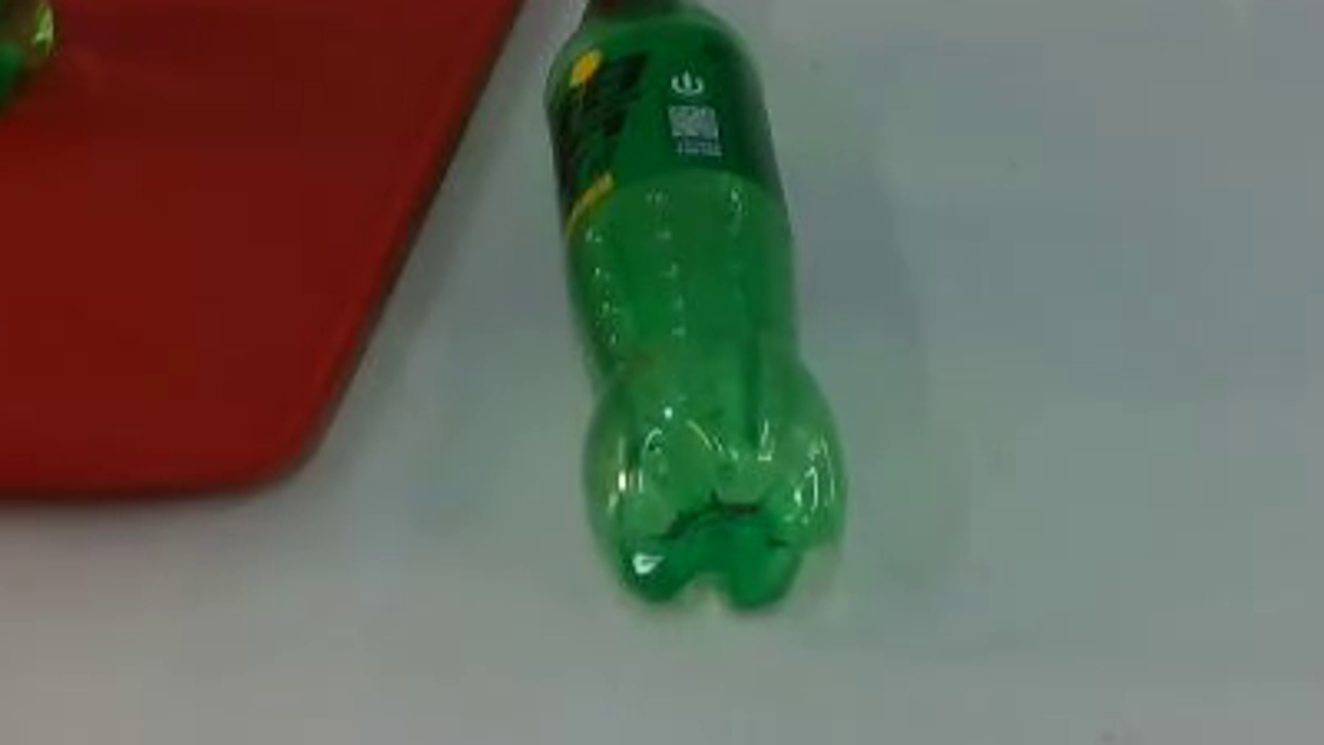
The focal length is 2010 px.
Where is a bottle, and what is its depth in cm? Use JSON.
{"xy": [716, 468], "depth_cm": 45.8}
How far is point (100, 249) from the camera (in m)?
0.567
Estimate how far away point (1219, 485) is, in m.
0.512
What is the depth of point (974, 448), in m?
0.520
